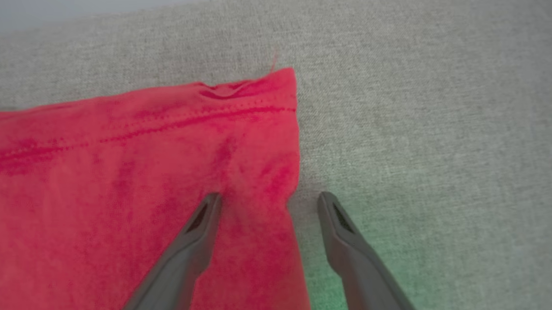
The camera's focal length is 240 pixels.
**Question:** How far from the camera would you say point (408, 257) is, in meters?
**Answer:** 0.126

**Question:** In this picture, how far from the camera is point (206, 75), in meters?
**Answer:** 0.141

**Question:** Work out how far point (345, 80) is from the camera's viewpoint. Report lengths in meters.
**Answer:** 0.144

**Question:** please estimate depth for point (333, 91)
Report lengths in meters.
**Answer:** 0.142

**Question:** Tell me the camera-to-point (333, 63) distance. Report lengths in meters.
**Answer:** 0.145

